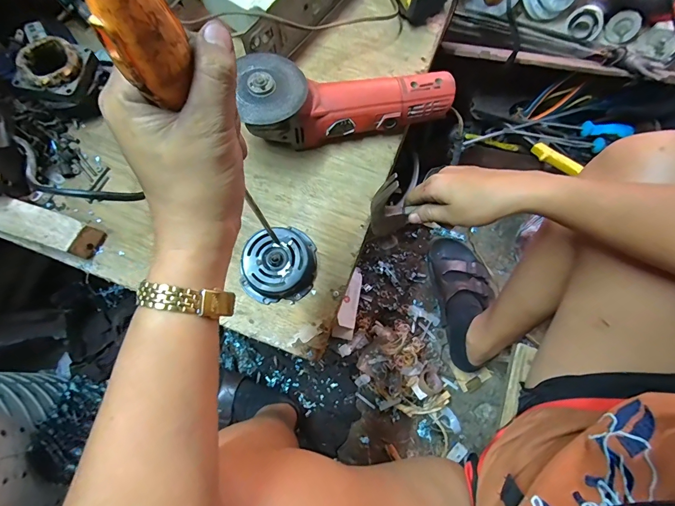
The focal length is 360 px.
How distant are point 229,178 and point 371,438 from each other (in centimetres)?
63.7

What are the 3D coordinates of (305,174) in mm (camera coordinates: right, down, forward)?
(-41, -102, 461)

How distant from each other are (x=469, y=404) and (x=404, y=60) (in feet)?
2.034

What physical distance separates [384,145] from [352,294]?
13.41 inches

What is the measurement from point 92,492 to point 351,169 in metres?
0.398

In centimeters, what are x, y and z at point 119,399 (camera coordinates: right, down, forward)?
(-9.9, 6.7, 16.2)

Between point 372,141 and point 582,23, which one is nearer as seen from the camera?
point 372,141

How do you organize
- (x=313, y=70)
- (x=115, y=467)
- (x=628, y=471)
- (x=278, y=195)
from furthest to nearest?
(x=313, y=70) > (x=278, y=195) > (x=628, y=471) > (x=115, y=467)

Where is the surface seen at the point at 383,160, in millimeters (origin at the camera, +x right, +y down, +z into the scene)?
(61, -121, 468)

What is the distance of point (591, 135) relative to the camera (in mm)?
704

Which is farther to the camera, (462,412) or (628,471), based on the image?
(462,412)

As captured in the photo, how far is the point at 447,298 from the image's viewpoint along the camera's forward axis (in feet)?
2.250

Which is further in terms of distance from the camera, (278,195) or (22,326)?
(22,326)

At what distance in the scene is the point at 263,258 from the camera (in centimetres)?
40.3

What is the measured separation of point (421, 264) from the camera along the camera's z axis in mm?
761

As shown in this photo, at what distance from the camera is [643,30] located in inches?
28.35

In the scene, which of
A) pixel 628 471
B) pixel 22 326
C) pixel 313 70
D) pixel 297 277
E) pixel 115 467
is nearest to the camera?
pixel 115 467

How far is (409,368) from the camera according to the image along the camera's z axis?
66.8 centimetres

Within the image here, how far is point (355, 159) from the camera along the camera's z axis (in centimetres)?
46.9

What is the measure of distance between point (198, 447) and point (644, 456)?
261mm

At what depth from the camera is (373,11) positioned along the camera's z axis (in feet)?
1.745

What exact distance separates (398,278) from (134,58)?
660mm

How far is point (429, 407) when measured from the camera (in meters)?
0.676
